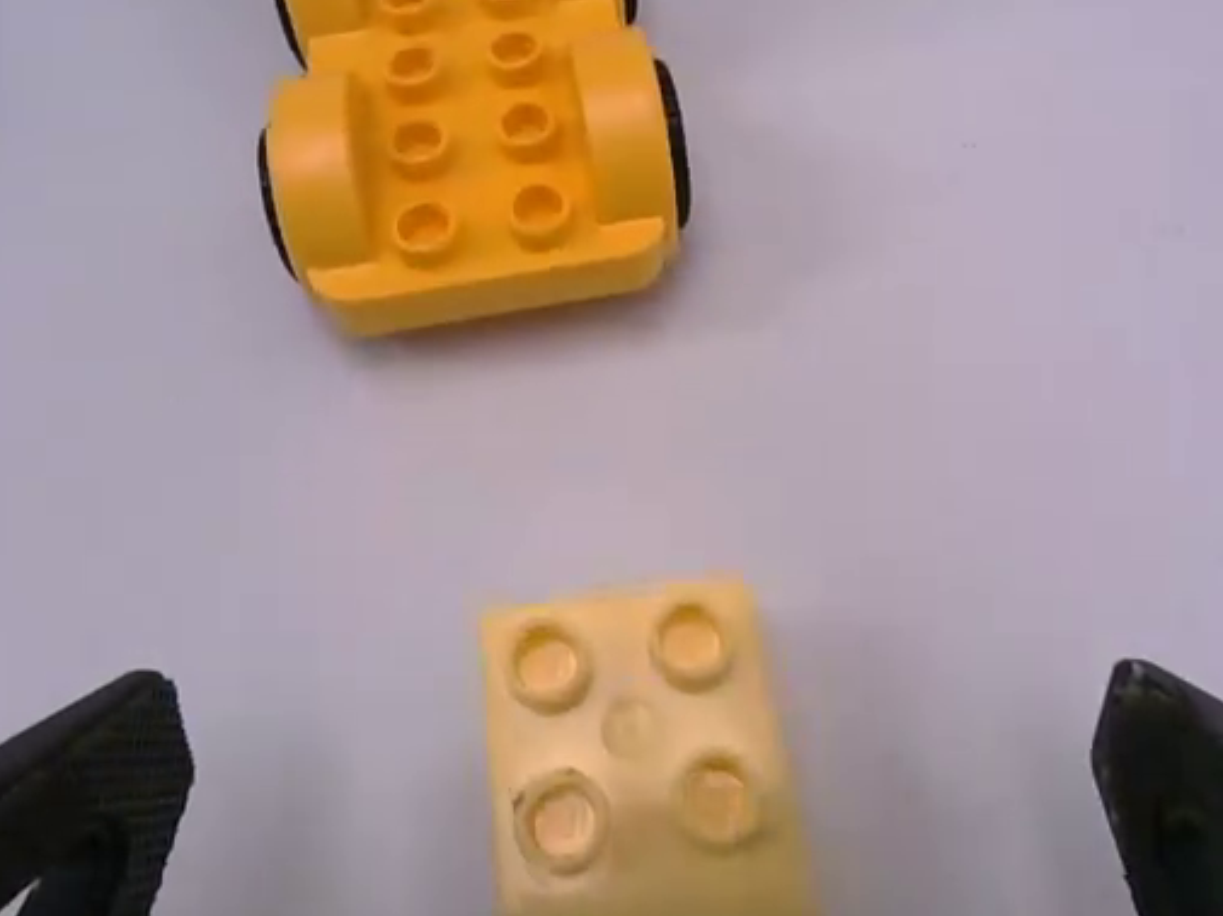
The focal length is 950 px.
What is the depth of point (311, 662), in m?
0.125
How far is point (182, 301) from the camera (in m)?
0.154
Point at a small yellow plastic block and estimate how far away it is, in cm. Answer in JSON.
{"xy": [645, 808], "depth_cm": 9.6}
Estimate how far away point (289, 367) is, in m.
0.147
